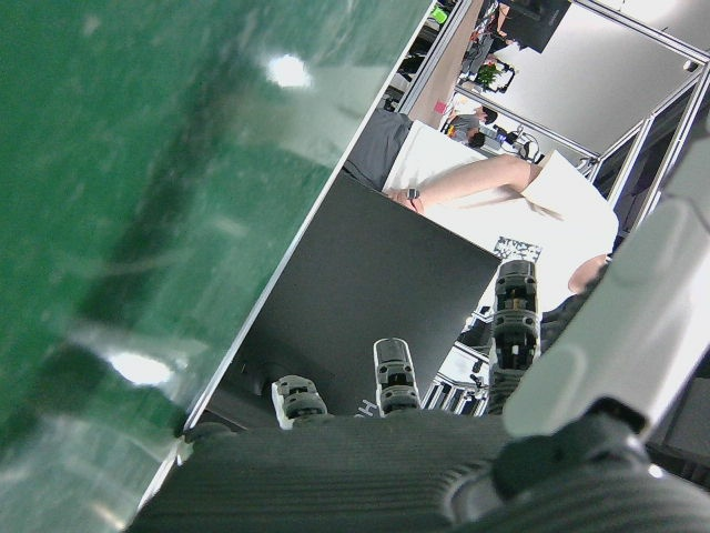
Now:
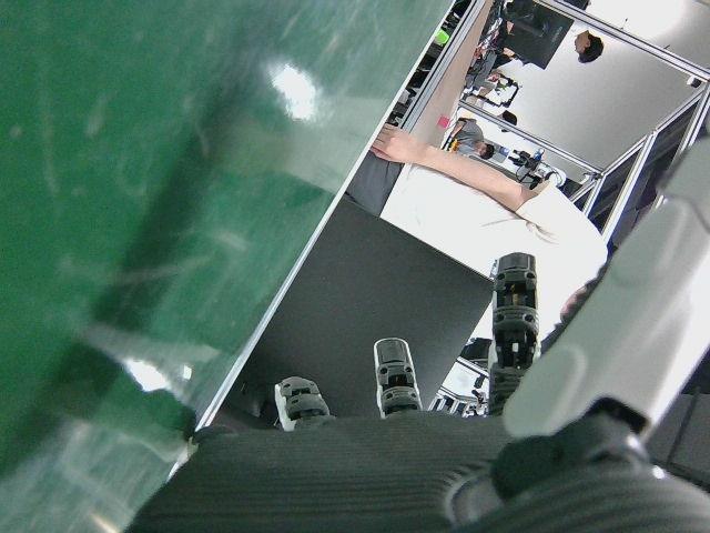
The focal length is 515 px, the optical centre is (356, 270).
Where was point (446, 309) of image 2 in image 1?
[447, 287]
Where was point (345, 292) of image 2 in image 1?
[343, 271]
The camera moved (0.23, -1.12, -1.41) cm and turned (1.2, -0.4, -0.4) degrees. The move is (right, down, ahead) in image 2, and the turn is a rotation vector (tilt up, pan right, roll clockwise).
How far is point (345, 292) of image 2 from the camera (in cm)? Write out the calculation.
Same point in image 1: (343, 271)
Lens distortion: small
Corrected for the turn = (343, 271) rotated by (-1.2, 0.4, 0.4) degrees = (347, 282)
Parallax in y = 282 - 292 = -10 px
Pixels from centre = 282 - 270 = 12 px
Depth = (focal length * move down - pixels from centre * move ahead) / parallax = (515 * (-1.12) - 12 * (-1.41)) / (-10) = (-576.8 - (-16.92)) / (-10) = -559.88 / (-10) = 56.0 cm
